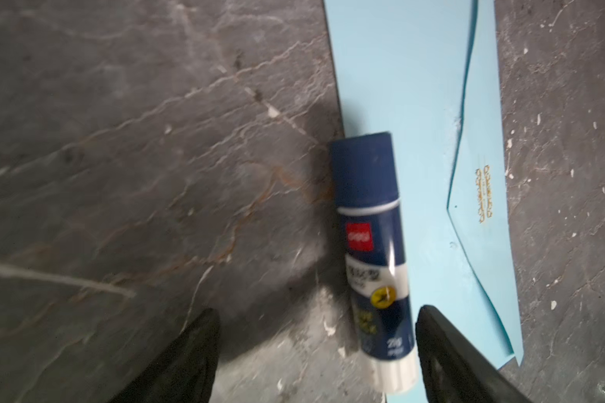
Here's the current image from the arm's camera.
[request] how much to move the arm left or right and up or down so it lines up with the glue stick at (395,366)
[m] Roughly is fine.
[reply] Right 0.03 m and down 0.02 m.
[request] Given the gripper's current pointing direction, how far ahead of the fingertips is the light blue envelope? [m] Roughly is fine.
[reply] 0.08 m.
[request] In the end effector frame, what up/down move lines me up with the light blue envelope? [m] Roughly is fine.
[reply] Up 0.09 m.
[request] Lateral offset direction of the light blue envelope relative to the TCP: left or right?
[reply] Right.
